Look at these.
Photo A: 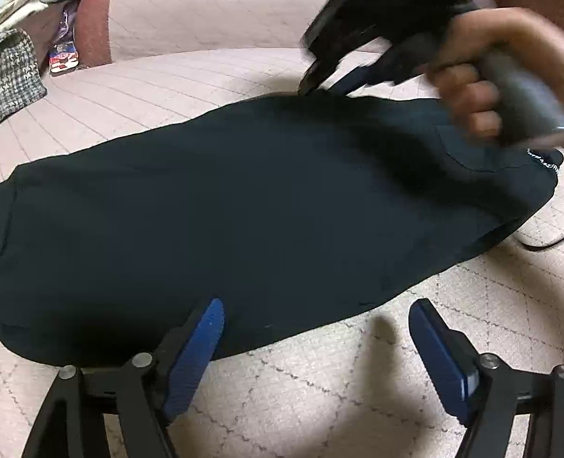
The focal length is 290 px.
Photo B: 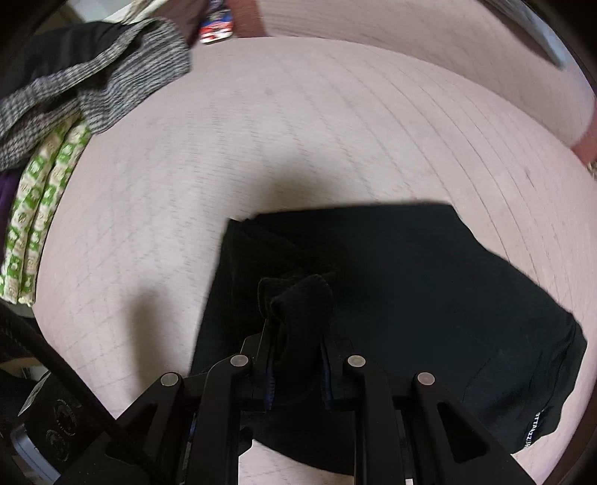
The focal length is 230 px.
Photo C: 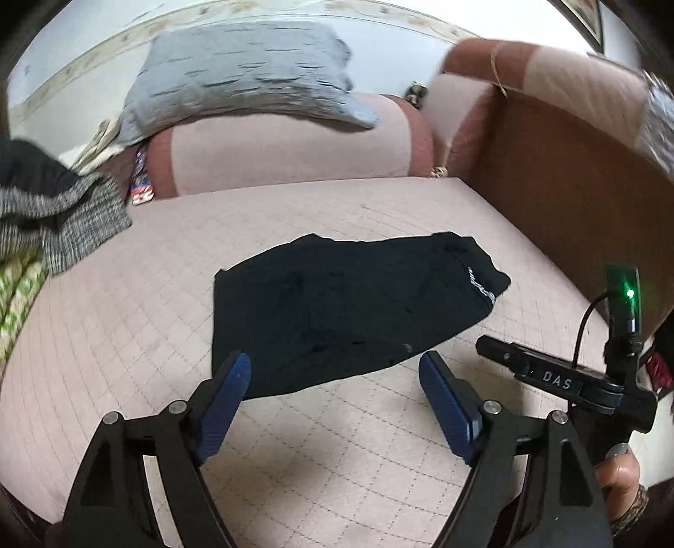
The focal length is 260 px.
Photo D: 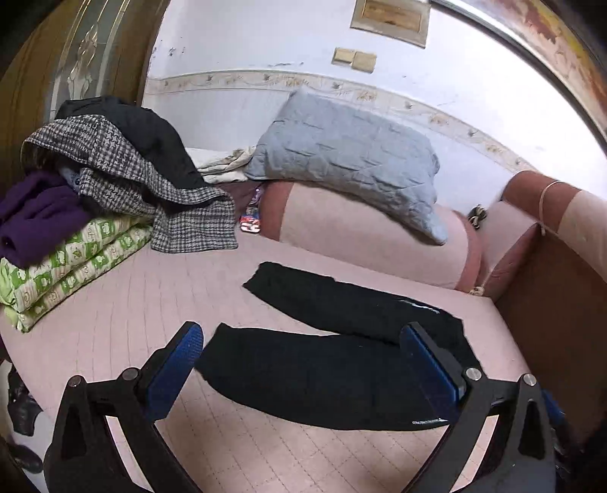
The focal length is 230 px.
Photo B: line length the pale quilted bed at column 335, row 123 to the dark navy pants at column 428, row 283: 167 mm
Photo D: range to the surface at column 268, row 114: 864 mm
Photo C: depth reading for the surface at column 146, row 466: 149 mm
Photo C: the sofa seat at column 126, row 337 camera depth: 250 mm
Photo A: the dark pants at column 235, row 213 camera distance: 154 mm
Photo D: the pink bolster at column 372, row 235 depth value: 682 mm
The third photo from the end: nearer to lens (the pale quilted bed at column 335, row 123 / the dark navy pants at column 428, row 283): the dark navy pants
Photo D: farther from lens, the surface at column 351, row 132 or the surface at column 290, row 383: the surface at column 351, row 132
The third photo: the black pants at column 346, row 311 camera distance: 305 mm
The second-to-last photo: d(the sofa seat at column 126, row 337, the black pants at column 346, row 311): 290 mm
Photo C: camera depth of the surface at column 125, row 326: 261 mm
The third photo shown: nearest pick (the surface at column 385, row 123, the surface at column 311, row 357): the surface at column 311, row 357
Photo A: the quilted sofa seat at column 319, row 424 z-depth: 93 mm
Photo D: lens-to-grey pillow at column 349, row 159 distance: 632 mm
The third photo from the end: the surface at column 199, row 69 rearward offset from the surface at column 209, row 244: 76 mm
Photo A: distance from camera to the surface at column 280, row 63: 364 mm
